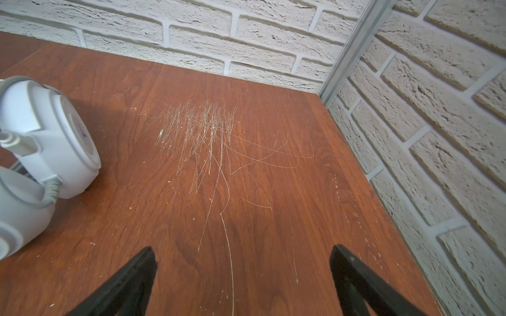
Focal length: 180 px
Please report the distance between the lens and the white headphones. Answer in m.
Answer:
0.131
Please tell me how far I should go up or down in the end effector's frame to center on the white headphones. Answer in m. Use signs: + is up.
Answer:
0.041
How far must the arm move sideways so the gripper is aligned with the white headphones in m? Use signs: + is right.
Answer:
-0.145
